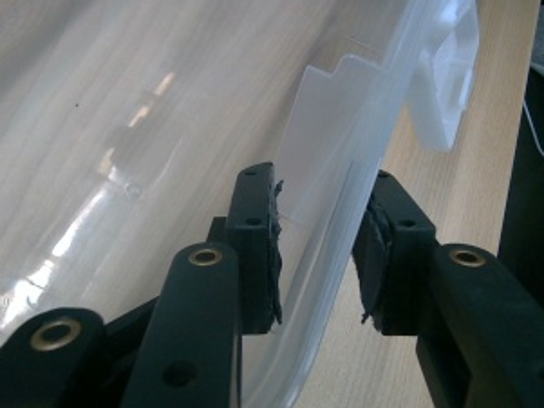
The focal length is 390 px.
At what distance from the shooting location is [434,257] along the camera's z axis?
0.239 feet

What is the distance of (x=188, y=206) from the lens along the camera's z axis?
17.6 cm

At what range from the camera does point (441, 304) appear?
2.65 inches

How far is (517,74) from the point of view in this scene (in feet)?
0.795

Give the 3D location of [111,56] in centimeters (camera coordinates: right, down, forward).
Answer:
(-8.2, -7.5, 20.0)

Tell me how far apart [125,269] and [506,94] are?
9.29 inches

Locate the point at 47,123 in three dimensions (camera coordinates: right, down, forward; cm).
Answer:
(-10.3, -3.7, 18.1)

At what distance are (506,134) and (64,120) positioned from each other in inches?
9.28

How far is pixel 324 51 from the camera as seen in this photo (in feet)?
0.736

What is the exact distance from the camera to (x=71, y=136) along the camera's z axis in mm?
180

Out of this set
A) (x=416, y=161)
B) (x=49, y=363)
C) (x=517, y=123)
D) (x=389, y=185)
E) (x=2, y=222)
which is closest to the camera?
(x=49, y=363)

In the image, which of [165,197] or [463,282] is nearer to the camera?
[463,282]

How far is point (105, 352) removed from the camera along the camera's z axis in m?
0.061

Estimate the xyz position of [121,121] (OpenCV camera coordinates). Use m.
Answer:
(-0.071, -0.039, 0.187)

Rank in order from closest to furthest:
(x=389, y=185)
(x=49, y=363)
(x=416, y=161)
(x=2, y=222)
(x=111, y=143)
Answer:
1. (x=49, y=363)
2. (x=389, y=185)
3. (x=2, y=222)
4. (x=111, y=143)
5. (x=416, y=161)

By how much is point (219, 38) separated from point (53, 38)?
0.275ft

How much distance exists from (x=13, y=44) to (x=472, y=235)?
0.247 metres

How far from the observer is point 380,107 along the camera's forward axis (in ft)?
0.276

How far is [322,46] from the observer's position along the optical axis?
8.89 inches

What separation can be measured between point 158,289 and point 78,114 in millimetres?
92

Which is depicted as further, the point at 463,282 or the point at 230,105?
the point at 230,105

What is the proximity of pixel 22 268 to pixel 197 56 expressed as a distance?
130 mm

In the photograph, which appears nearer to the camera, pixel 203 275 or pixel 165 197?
pixel 203 275
